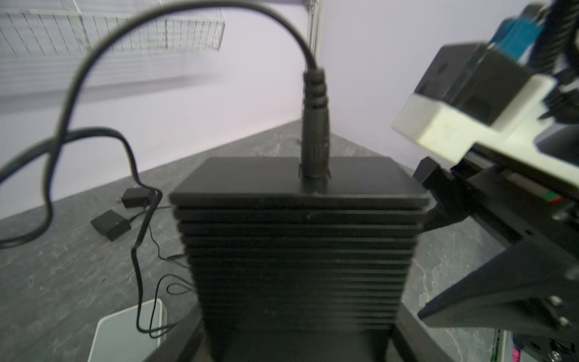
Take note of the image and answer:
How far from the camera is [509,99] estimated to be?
0.291 ft

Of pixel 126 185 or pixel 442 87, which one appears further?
pixel 126 185

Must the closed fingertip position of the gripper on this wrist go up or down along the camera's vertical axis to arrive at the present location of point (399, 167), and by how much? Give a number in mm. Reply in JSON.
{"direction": "up", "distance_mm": 54}

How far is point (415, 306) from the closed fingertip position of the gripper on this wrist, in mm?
309

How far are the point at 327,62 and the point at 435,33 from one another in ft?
1.125

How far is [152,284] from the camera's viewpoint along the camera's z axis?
31.0cm

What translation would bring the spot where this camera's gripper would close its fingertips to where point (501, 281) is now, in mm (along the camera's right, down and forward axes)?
(107, -1, 10)

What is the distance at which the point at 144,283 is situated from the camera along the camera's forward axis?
310 mm

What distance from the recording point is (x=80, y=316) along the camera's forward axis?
10.74 inches

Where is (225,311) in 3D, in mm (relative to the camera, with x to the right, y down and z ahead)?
(-22, 41, 67)

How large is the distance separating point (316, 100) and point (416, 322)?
7.5 centimetres

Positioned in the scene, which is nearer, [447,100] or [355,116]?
[447,100]

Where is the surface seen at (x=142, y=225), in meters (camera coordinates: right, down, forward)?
(-0.291, 0.085, 0.392)

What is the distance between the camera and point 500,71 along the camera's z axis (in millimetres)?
85

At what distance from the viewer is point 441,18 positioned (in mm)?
519

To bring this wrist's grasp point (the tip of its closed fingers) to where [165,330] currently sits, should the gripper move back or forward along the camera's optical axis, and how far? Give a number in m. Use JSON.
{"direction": "forward", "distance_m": 0.164}

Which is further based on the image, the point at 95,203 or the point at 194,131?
the point at 194,131

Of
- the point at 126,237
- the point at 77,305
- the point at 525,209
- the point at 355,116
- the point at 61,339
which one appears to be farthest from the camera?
the point at 355,116

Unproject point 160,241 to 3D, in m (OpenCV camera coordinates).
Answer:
(-0.239, 0.107, 0.368)

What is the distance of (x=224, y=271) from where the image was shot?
0.199 ft

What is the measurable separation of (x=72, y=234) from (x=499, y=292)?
1.877ft

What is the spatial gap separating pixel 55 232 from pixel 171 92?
0.360 metres

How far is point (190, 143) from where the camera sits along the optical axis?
60.6 cm

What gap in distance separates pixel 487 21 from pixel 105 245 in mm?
902

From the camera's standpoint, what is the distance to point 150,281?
313 millimetres

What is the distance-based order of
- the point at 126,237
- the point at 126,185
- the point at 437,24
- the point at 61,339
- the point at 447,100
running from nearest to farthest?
the point at 447,100
the point at 61,339
the point at 126,237
the point at 126,185
the point at 437,24

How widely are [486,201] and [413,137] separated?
0.082 metres
